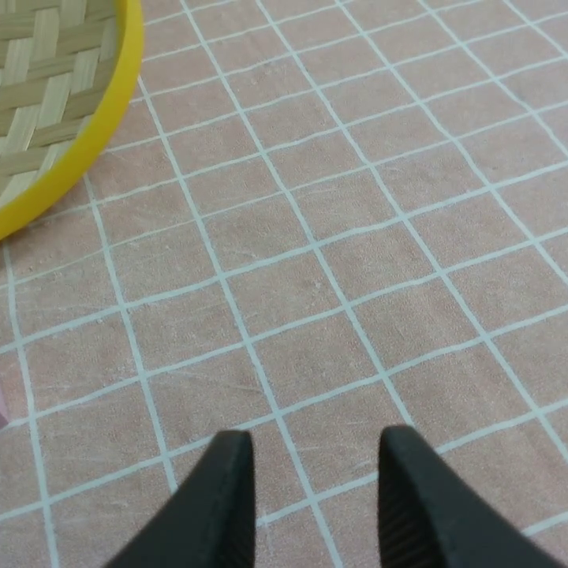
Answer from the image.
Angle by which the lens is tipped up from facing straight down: 40 degrees
